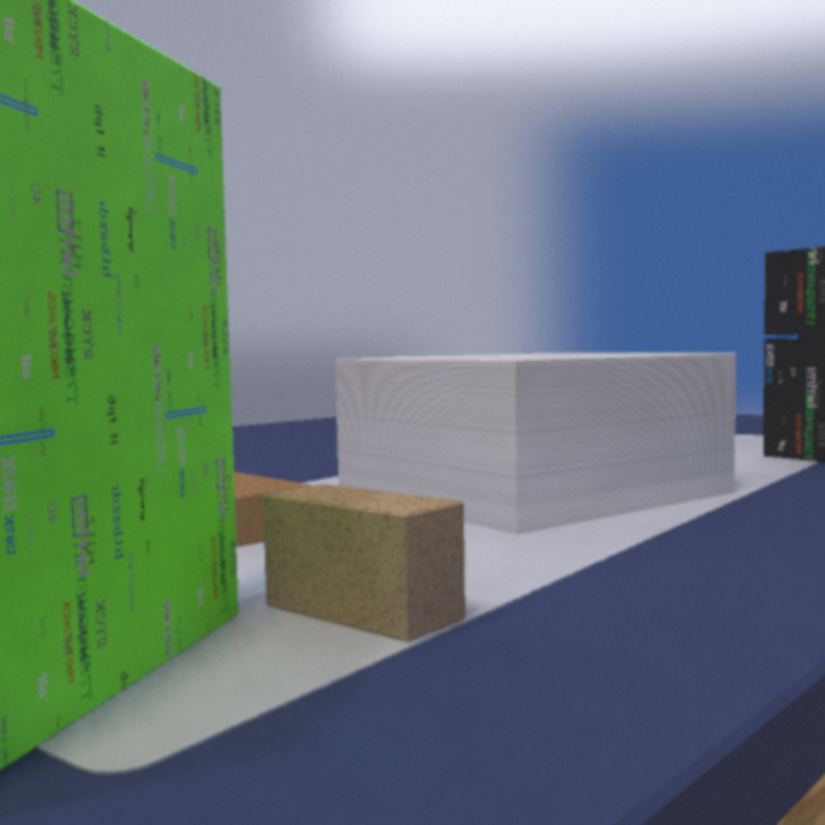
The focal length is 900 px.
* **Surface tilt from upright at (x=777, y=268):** 0 deg
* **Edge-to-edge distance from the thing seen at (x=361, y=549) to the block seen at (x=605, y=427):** 104mm
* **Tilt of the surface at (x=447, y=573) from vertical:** 0 deg
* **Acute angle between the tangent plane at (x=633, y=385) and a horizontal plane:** 90 deg
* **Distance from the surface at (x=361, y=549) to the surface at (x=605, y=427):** 184mm
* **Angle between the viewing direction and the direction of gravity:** 86 deg
